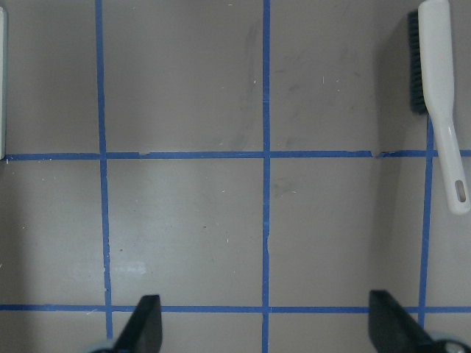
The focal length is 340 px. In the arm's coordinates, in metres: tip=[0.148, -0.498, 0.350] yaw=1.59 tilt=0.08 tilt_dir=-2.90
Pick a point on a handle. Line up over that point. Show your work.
Handle: at (445, 135)
Spot straight below the gripper: (251, 210)
Gap right in the picture: about 0.247 m
Gap up in the picture: about 0.098 m
Picture right, in the arm's axes = (cos(yaw), sin(yaw)) = (cos(1.59), sin(1.59)) = (-0.019, 1.000)
Picture up, in the arm's axes = (-sin(yaw), cos(yaw)) = (-1.000, -0.019)
Move = gap right * picture right + gap up * picture up = 0.247 * (-0.019, 1.000) + 0.098 * (-1.000, -0.019) = (-0.103, 0.245) m
New position = tip + move = (0.148, -0.498) + (-0.103, 0.245) = (0.045, -0.253) m
Length of the move = sqrt((-0.103)^2 + 0.245^2) = 0.266 m
Lined up already (within 0.02 m)? 0.266 >= 0.02, so no
